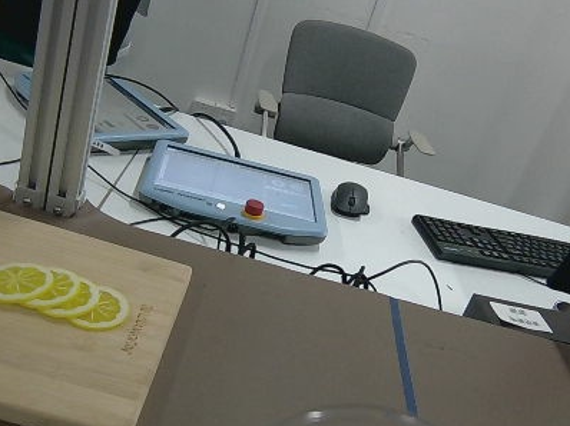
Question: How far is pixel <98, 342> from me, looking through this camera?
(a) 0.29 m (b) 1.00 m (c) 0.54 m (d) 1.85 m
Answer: c

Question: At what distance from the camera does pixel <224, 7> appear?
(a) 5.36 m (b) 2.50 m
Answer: b

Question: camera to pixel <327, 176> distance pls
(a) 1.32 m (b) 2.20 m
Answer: a

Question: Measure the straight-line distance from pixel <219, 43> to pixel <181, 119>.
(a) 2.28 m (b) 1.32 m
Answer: b

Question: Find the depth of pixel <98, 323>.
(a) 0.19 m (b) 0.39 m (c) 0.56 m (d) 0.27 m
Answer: c

